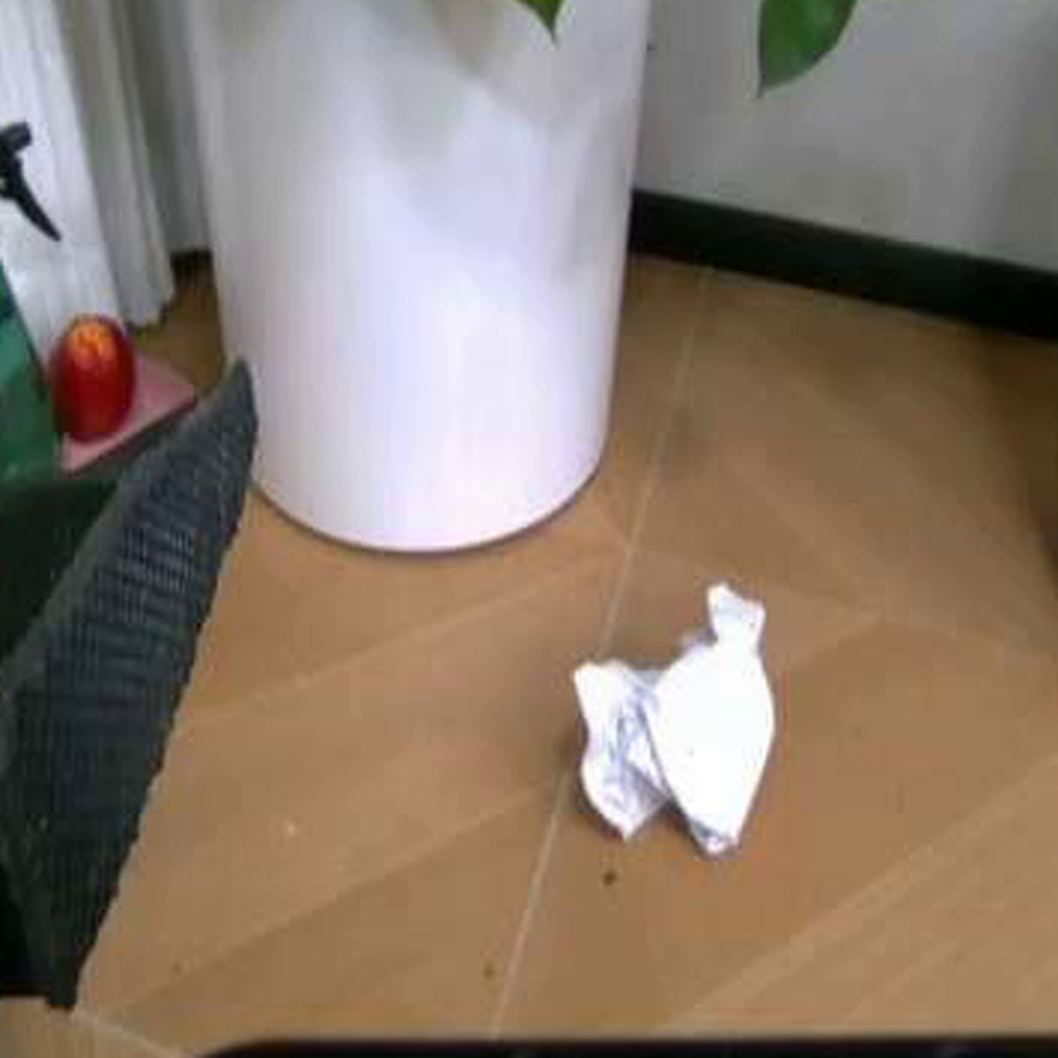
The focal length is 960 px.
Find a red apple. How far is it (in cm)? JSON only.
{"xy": [93, 371], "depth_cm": 81.9}
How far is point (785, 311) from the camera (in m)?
1.086
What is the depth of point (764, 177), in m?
1.113
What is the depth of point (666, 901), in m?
0.574
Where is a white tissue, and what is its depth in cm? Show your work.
Position in the image: (683, 728)
Endpoints: (588, 728), (772, 715)
Size in pixels = √((772 - 588)² + (728 - 715)²) = 184 px
True size ≈ 11.9 cm
Depth = focal length × true size / size in pixels = 960 × 11.9 / 184 = 62.1 cm
